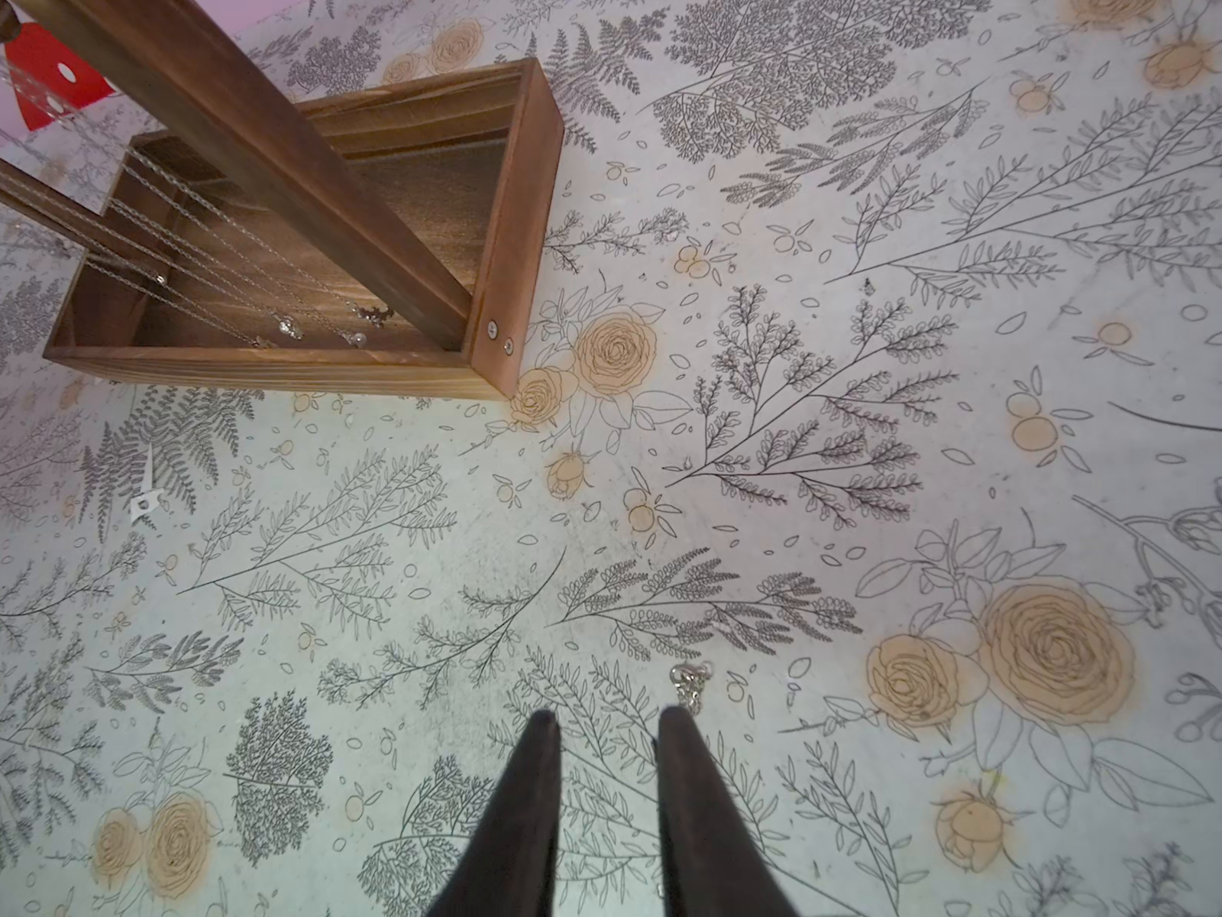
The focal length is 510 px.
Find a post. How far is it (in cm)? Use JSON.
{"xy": [157, 46], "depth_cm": 11.8}
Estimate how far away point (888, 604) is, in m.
0.180
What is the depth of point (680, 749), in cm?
8.1
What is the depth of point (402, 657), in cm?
21.6
